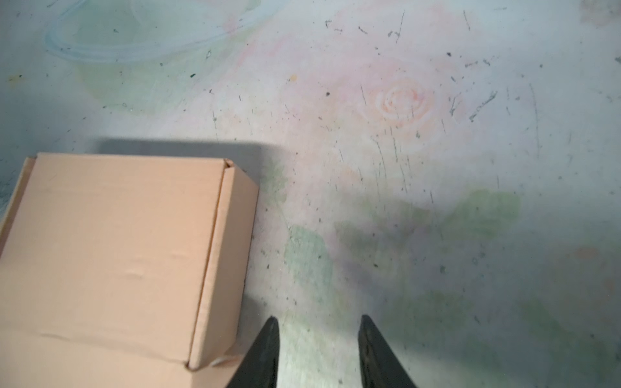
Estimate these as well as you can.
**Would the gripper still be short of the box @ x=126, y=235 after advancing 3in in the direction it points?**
nope

